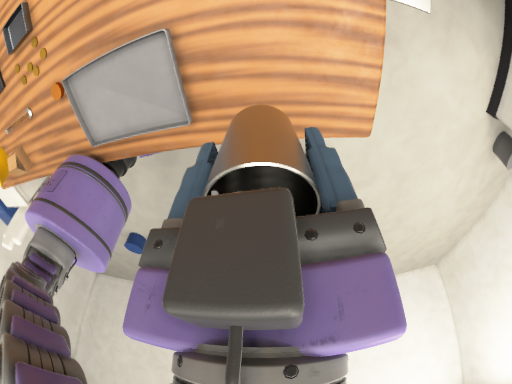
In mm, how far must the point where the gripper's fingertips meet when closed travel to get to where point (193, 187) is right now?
64

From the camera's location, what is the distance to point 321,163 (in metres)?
0.109

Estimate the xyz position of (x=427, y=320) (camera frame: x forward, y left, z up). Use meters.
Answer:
(2.583, -3.556, -2.664)

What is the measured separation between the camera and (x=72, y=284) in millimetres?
3213

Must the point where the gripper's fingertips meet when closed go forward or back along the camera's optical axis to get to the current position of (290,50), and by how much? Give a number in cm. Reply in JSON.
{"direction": "forward", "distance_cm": 19.7}

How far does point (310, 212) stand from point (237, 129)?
0.068m

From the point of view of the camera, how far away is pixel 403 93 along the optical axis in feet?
3.452

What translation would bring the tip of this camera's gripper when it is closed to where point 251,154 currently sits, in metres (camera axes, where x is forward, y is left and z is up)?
(-0.061, 0.006, -0.015)

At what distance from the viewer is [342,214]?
0.071 metres

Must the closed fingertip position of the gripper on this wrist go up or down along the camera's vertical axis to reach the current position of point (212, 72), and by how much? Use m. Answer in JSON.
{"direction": "up", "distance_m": 0.228}

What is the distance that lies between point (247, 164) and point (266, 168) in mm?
92

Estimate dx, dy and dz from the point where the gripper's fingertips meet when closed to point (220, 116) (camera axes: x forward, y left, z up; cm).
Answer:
(31.4, 9.0, 15.0)

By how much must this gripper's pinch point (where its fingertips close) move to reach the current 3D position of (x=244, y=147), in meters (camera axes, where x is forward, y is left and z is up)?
(-0.054, 0.010, -0.011)

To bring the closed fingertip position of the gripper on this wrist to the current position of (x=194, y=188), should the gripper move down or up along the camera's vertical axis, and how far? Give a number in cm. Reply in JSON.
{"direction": "down", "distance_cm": 3.1}

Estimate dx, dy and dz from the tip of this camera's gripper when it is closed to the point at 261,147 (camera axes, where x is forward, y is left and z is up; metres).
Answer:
(-0.057, 0.001, -0.011)

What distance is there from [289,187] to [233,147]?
6.2cm

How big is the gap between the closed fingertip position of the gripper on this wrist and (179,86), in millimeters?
350

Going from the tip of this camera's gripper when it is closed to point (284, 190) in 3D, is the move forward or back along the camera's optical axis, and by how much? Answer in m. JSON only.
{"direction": "back", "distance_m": 0.099}

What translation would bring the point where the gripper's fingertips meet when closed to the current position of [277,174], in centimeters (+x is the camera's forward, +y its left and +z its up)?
(1.5, -1.4, -1.8)

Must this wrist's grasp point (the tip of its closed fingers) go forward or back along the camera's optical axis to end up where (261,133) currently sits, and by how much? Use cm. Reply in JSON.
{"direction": "back", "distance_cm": 4.5}
